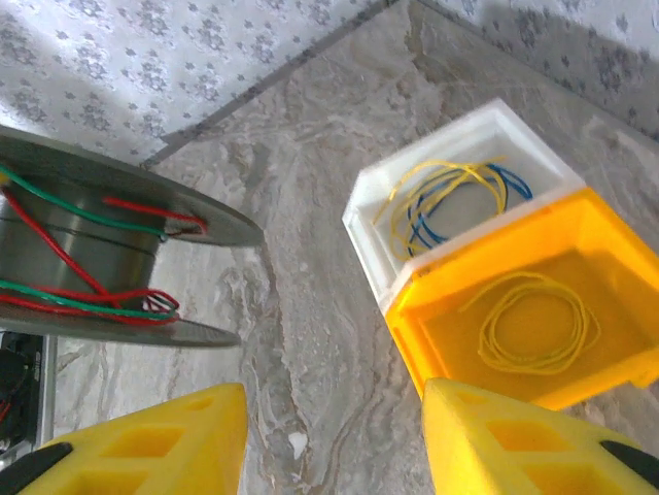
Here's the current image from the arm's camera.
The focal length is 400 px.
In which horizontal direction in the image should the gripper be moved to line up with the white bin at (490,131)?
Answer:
right
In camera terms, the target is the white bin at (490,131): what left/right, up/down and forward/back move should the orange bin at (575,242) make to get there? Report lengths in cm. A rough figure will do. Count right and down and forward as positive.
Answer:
[-5, -10, +4]
